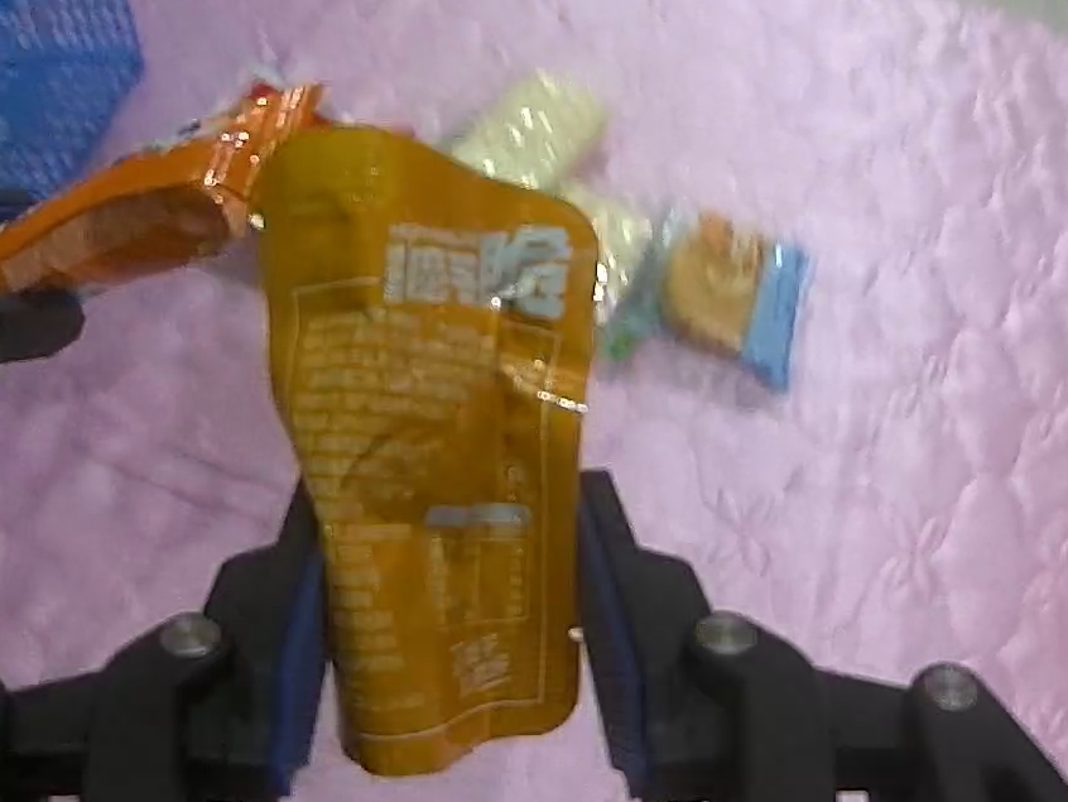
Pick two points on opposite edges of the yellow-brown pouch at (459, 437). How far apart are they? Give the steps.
Physical span ≈ 4.0 cm
Opposite edges: (296, 459), (583, 421)
Span in the image = sqrt((583 - 296)^2 + (459 - 421)^2) = 290 px
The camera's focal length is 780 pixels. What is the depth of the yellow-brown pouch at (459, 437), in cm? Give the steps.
Distance from the camera = focal length * physical span / span in the image = 780 * 4.0 / 290 = 10.8 cm
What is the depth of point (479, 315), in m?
0.11
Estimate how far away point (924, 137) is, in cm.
35.2
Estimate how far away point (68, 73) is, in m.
0.34
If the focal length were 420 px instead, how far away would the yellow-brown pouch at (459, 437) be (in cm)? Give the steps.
Distance from the camera = focal length * physical span / span in the image = 420 * 4.0 / 290 = 5.8 cm
